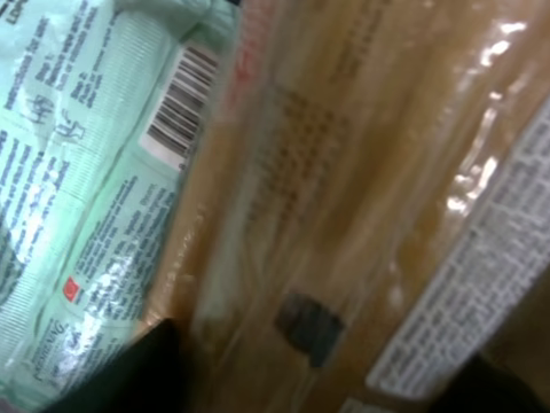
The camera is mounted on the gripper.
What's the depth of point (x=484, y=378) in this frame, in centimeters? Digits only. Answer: 6.0
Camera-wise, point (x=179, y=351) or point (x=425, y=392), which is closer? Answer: point (x=425, y=392)
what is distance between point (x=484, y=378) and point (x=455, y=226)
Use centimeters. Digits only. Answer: 2.7
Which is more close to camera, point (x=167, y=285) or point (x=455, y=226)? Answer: point (x=455, y=226)
